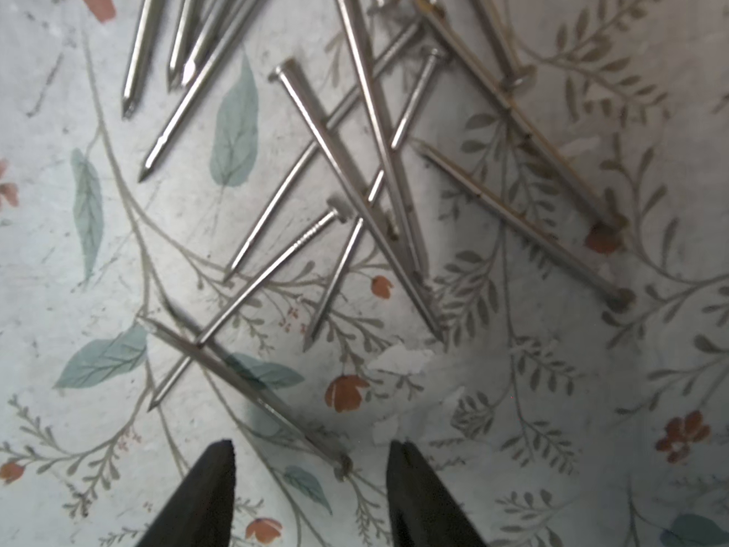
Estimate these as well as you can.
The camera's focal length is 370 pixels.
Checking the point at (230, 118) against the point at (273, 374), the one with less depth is the point at (230, 118).
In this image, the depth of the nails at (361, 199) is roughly 9.1 cm.
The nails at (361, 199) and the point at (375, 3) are 3.9 cm apart.
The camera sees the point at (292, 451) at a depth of 11.8 cm.
